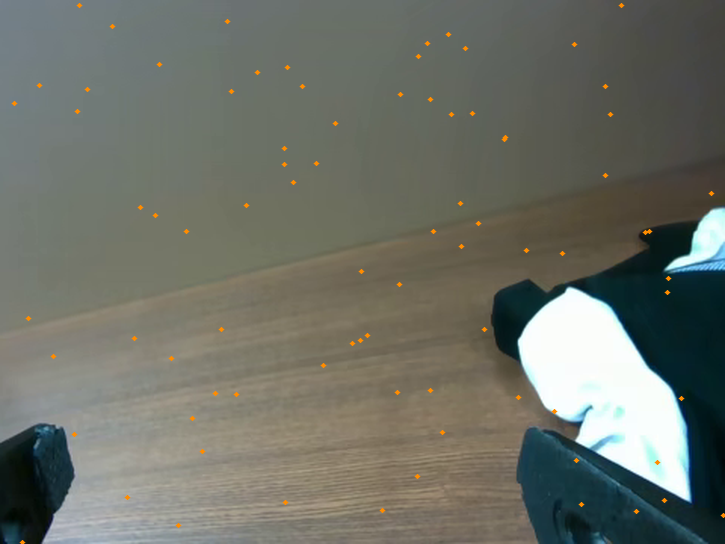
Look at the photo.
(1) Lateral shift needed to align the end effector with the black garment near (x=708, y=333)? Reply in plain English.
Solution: Roughly 26.2cm to the right.
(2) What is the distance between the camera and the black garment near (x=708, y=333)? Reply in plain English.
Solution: About 30.8cm.
